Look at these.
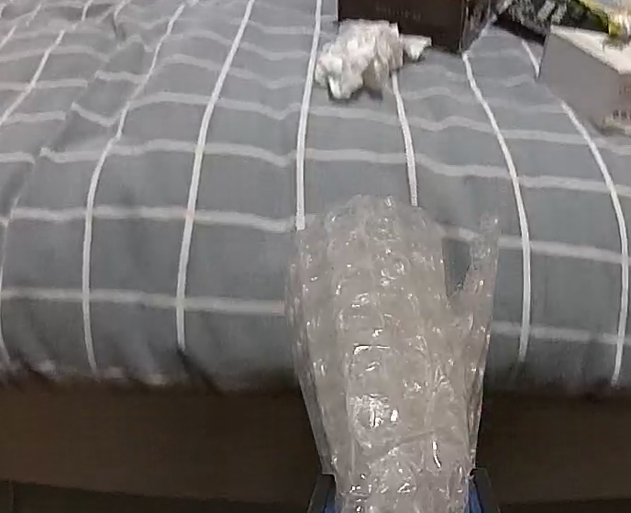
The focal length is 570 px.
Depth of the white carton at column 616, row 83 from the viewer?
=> Estimated at 10.4 inches.
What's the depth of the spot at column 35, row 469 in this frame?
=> 15.2 inches from the camera.
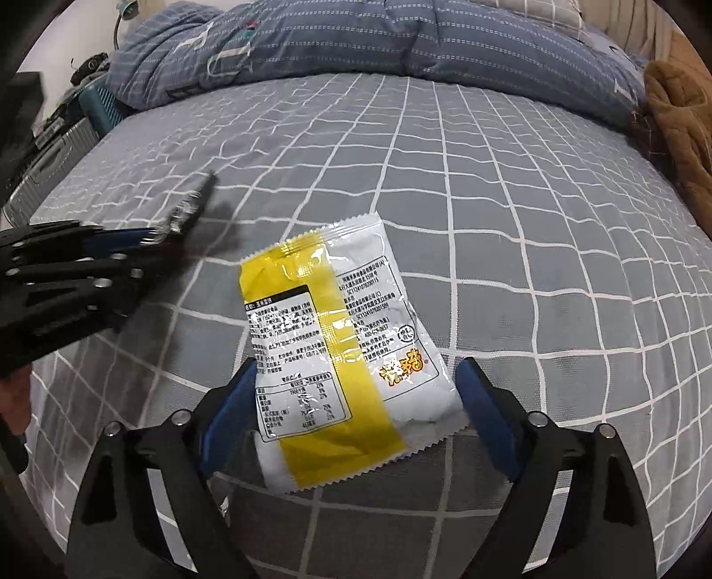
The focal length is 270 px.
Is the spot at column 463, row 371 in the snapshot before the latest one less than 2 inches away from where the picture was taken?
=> no
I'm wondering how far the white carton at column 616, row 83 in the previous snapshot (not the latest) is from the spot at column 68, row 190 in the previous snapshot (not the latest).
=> approx 11.0 inches
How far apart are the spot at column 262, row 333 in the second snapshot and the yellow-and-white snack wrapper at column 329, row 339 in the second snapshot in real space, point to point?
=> Straight line: 1.2 inches.
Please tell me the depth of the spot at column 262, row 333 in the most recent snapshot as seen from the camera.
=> The camera is 4.5 inches from the spot at column 262, row 333 in the most recent snapshot.
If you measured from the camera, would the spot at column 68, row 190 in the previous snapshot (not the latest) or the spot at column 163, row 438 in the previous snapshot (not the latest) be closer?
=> The spot at column 68, row 190 in the previous snapshot (not the latest) is nearer.
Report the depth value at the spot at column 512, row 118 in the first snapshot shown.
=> I'd estimate 11.2 inches.
